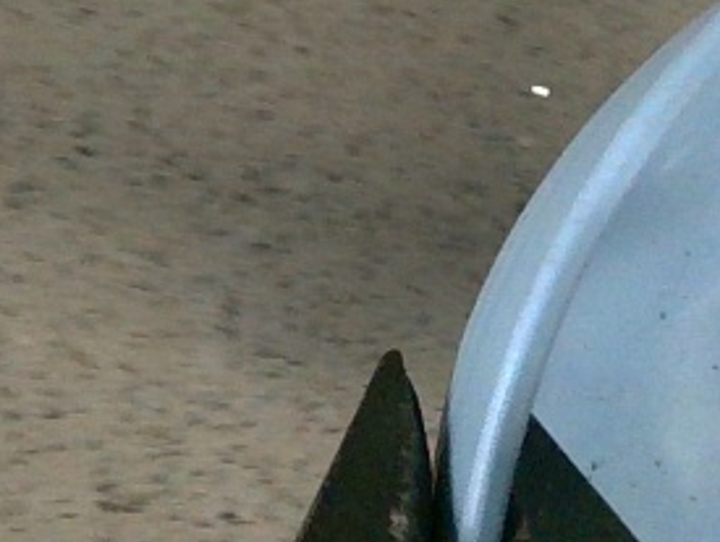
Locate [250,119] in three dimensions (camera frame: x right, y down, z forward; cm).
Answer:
(-2.2, -3.0, 20.4)

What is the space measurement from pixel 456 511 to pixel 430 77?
5.81 inches

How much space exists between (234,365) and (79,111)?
0.056 m

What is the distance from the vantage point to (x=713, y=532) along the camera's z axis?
138 millimetres

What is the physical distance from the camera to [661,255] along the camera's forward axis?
5.11 inches

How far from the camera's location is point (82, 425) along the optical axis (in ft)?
0.626

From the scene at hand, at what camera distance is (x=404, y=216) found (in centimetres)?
21.1

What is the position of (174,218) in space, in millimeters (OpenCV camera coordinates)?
(-35, -10, 198)

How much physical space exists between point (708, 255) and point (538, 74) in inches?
3.86

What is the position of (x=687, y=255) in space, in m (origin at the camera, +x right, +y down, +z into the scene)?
(0.041, -0.002, 0.132)

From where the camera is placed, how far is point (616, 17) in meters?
0.229

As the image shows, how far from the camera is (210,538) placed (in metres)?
0.196

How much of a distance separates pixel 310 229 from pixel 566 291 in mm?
129

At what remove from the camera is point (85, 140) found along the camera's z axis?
0.194 metres

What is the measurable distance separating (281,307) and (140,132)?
0.043 metres

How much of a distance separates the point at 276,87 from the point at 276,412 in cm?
6.3

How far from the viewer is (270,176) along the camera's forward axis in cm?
20.4

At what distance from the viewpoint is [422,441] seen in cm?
8.6
